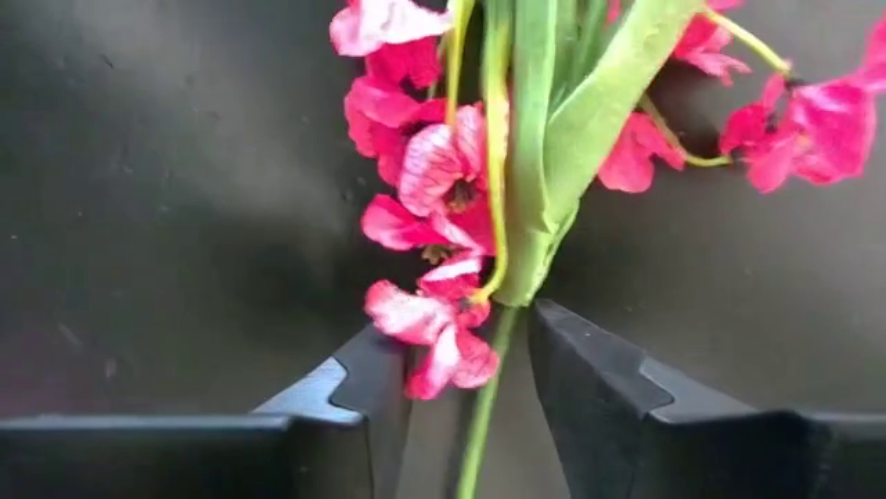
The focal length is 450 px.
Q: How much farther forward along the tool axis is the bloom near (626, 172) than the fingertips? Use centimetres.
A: 1.7 centimetres
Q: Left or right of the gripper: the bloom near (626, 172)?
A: right
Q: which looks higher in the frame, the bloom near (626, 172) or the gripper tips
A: the bloom near (626, 172)
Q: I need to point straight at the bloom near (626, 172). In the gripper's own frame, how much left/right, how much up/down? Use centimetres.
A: 3.6 centimetres to the right, 3.4 centimetres up
